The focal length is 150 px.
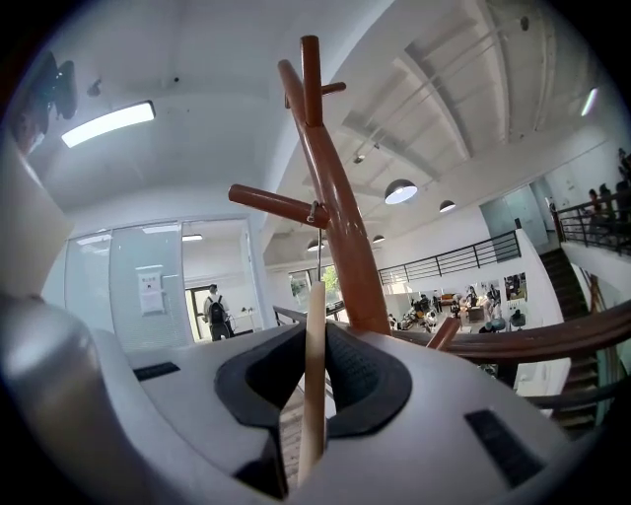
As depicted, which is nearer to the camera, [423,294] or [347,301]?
[347,301]

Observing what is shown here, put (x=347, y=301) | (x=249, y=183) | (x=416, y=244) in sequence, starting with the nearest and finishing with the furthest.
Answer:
1. (x=347, y=301)
2. (x=249, y=183)
3. (x=416, y=244)

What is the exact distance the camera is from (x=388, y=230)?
6.108 meters

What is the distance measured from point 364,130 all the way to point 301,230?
12.483 ft

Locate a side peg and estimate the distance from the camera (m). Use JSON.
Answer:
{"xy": [276, 205], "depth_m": 0.112}

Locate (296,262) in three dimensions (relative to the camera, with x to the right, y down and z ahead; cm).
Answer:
(-79.0, 42.2, 553.7)

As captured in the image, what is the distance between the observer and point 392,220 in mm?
5842

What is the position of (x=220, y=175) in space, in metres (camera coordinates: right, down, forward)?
(-1.597, -1.262, 2.044)

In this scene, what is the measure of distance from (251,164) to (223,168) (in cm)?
51.1

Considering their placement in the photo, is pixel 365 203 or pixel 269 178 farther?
pixel 365 203

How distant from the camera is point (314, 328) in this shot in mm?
101

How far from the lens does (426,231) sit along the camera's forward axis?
15.607 ft

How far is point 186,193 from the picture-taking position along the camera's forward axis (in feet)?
5.675

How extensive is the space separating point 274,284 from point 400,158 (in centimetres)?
566.8

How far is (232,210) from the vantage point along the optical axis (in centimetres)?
200.7

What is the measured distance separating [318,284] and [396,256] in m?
6.892

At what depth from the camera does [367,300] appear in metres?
0.101

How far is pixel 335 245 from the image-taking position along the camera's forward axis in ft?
0.368
